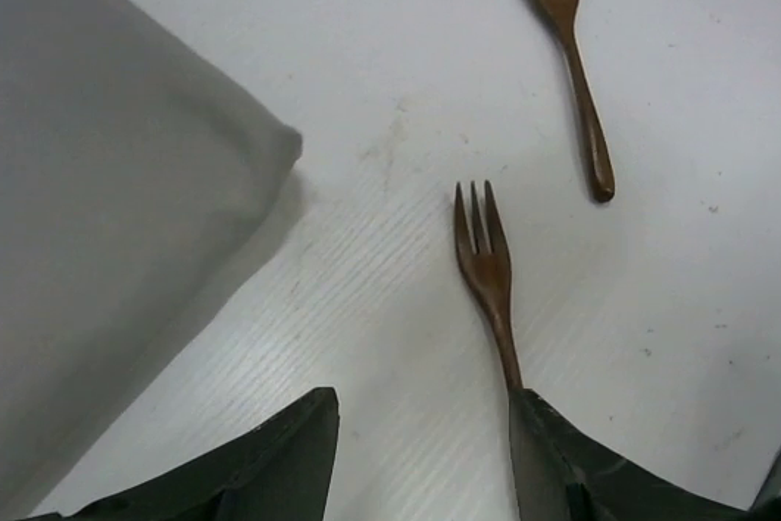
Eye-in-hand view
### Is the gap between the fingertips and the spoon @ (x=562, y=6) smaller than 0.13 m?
Nope.

